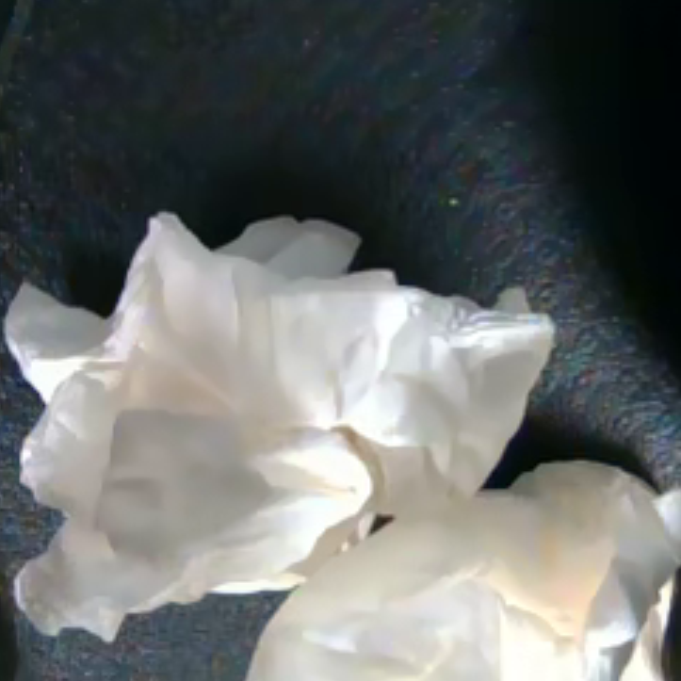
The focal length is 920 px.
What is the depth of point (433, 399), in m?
0.101
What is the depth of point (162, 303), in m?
0.099
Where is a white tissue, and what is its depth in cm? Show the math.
Position in the image: (286, 399)
Opposite edges: (36, 431), (522, 410)
Size in pixels = √((522 - 36)² + (431 - 410)²) = 486 px
Real size ≈ 5.3 cm
Distance from the camera = focal length × real size / size in pixels = 920 × 5.3 / 486 = 10.0 cm
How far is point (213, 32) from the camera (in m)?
0.125
